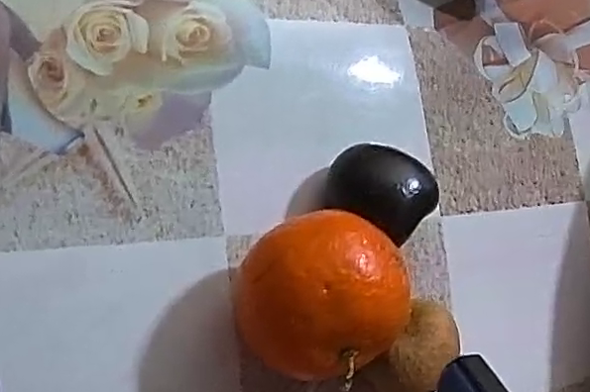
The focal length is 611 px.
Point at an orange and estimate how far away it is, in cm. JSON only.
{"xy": [322, 294], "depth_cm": 12.3}
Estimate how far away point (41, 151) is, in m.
0.151
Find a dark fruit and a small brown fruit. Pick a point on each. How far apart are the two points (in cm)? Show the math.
Dark fruit: pixel (387, 190), depth ≈ 14.8 cm
Small brown fruit: pixel (426, 349), depth ≈ 13.9 cm
Difference in the image plane ≈ 4.0 cm
Depth difference = 14.8 − 13.9 = 0.9 cm
Straight-line distance = √(difference in the image plane² + depth difference²) = √(4.0² + 0.9²) = 4.1 cm
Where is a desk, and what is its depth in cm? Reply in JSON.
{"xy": [104, 314], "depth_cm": 14.6}
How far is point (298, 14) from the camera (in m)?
0.176
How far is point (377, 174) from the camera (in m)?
0.149
